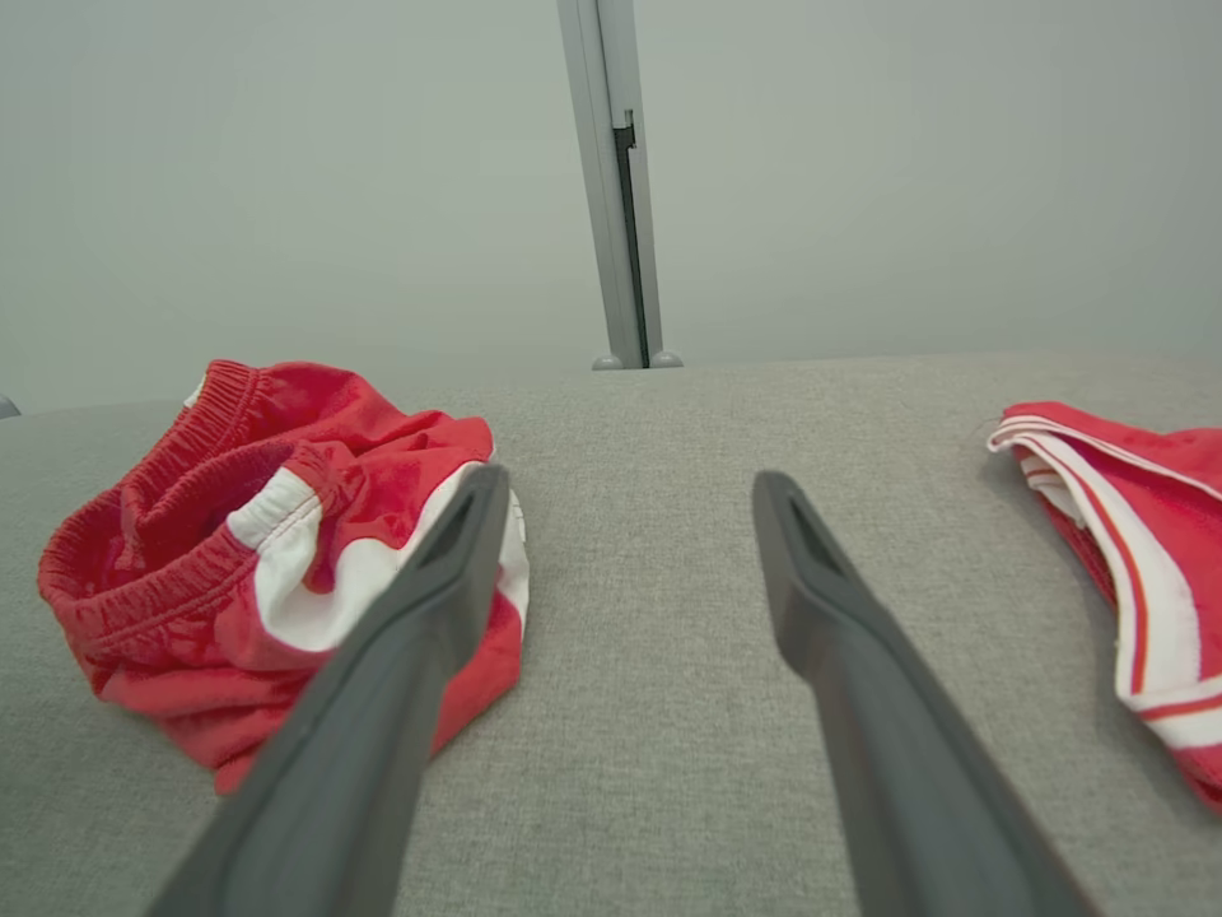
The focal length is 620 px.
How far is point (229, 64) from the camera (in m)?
0.625
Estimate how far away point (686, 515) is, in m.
0.287
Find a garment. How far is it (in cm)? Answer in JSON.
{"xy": [219, 564], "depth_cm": 18.4}
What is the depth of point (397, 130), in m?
0.644
